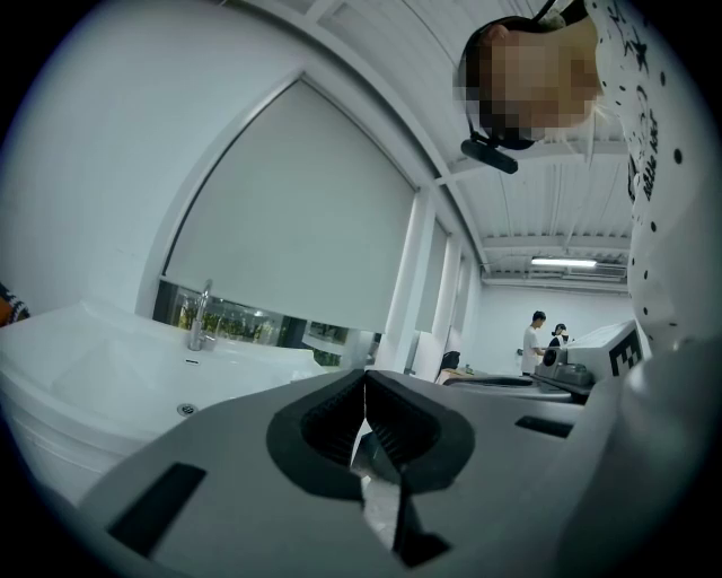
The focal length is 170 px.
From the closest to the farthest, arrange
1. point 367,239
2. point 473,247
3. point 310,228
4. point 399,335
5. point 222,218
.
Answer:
1. point 222,218
2. point 310,228
3. point 367,239
4. point 399,335
5. point 473,247

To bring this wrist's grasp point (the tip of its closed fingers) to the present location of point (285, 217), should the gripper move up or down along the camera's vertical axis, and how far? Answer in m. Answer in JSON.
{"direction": "up", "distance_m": 0.427}

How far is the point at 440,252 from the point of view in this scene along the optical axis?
2.226 metres

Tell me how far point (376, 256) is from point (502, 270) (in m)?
3.823

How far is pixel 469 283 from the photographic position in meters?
2.796

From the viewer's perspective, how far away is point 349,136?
3.467 ft

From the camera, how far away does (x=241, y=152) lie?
2.055 feet

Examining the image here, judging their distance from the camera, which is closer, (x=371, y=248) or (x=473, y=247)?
(x=371, y=248)

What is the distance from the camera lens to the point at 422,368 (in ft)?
6.945

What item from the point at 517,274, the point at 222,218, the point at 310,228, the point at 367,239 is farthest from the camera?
the point at 517,274

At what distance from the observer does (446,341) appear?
2.070 metres

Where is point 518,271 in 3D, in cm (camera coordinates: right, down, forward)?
(361.3, -35.0, 317.4)

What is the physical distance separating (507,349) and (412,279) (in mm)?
3335

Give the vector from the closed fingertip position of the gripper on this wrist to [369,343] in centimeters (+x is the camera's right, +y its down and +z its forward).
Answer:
(5.8, 56.2, 166.8)

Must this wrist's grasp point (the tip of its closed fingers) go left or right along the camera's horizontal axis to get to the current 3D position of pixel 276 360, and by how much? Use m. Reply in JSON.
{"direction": "left", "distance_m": 0.377}

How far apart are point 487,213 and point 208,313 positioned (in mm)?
3311

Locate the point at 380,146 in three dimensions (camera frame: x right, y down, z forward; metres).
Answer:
(0.156, -1.261, 1.278)

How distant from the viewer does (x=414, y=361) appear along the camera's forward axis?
2222 millimetres

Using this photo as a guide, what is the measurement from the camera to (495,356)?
3.022 metres

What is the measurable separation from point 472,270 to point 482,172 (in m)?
1.906

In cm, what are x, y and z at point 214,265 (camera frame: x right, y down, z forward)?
(-67.1, -9.4, 62.9)

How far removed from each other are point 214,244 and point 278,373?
0.629 meters

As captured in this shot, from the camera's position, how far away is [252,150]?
2.158 ft

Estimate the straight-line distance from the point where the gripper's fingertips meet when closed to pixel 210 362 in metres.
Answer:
0.635

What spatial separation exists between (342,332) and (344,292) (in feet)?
2.246

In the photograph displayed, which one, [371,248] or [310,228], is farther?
[371,248]
